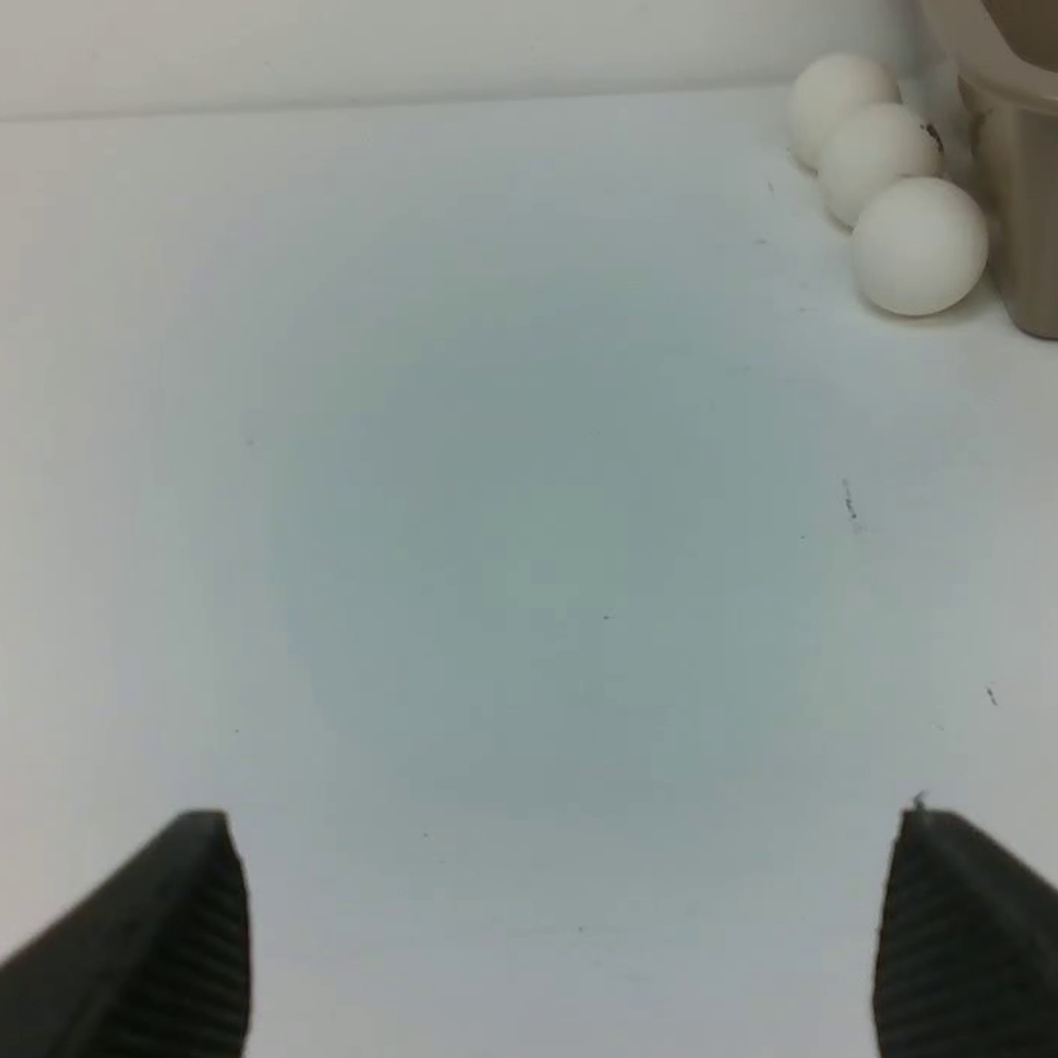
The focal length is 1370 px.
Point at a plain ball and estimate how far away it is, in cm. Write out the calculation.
Position in the image: (918, 237)
Edges: (919, 178), (919, 315)
Apparent span = 315 - 178 = 137 px
True span ≈ 4.2 cm
Depth = focal length · true span / apparent span = 1370 · 4.2 / 137 = 42.0 cm
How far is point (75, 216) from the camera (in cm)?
52.0
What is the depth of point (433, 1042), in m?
0.262
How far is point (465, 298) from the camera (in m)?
0.466
